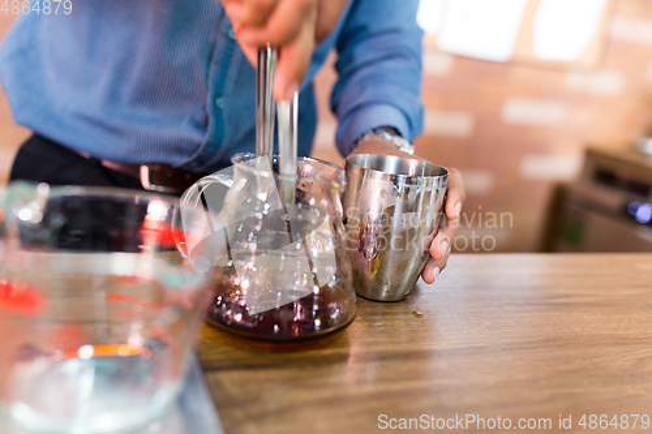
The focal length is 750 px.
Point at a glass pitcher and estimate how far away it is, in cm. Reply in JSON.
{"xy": [275, 248], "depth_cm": 55.4}
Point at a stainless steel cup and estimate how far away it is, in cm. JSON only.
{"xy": [391, 222], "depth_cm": 60.4}
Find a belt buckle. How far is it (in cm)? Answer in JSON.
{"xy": [151, 184], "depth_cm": 86.2}
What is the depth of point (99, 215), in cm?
53.1
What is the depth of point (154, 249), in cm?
54.2
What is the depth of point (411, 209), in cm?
60.1
